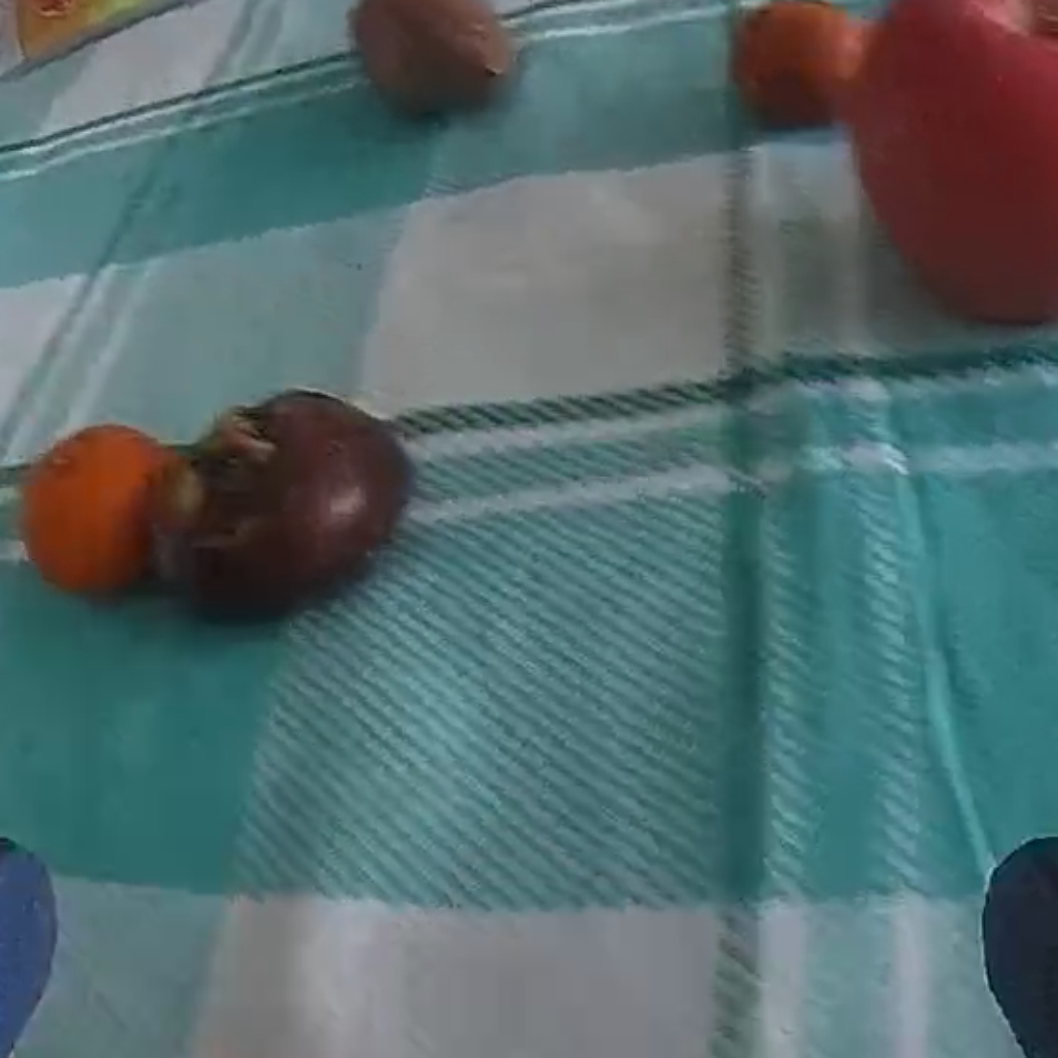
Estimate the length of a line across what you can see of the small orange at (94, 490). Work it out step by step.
Physical span ≈ 3.3 cm
Edge pixels: (66, 589), (113, 426)
Span in pixels = sqrt((113 - 66)^2 + (589 - 426)^2) = 170 px
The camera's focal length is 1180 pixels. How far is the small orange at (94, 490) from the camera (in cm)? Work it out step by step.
Distance = focal length * physical span / span in pixels = 1180 * 3.3 / 170 = 22.9 cm
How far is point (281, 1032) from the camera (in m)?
0.154
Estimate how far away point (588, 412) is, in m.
0.217
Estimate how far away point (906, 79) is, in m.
0.177
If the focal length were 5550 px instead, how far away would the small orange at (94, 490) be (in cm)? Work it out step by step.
Distance = focal length * physical span / span in pixels = 5550 * 3.3 / 170 = 107.7 cm
